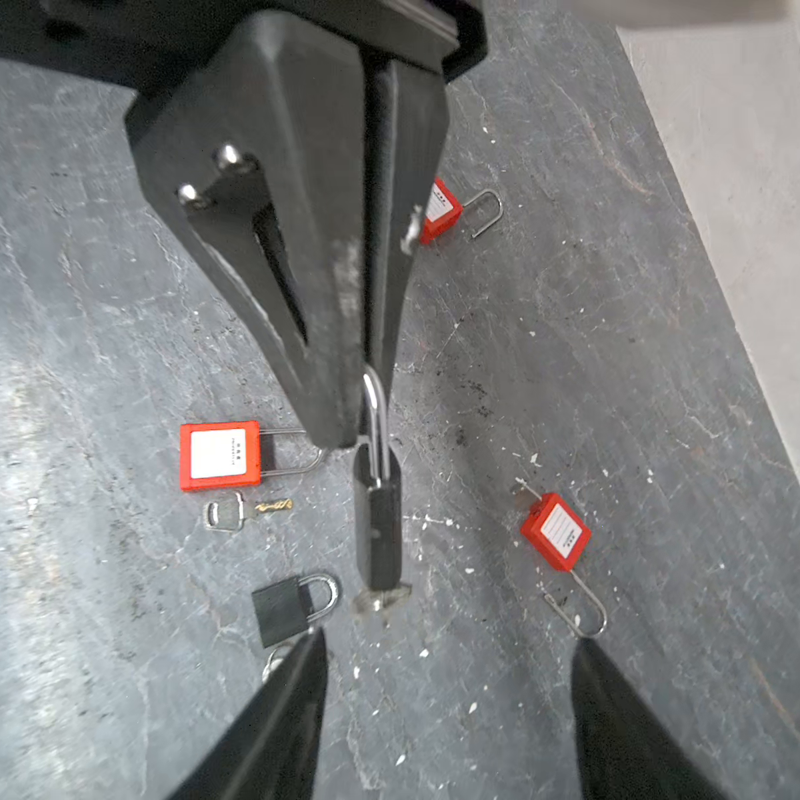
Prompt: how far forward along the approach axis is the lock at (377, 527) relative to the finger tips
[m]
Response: 0.027

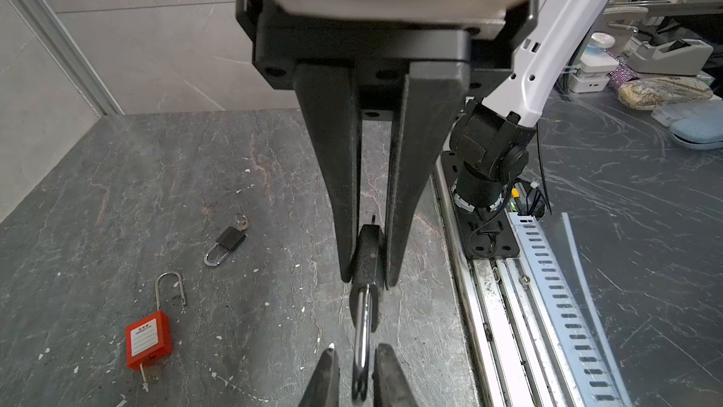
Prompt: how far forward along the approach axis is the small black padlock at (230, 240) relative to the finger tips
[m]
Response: 0.290

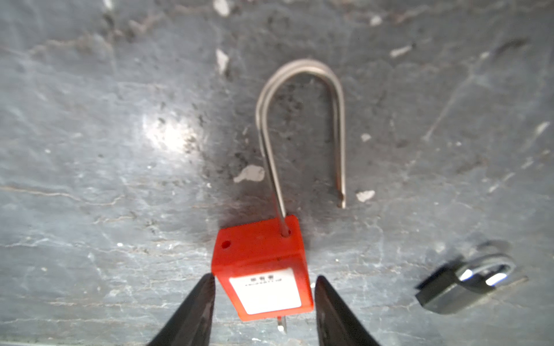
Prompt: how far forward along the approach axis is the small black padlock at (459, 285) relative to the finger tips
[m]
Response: 0.010

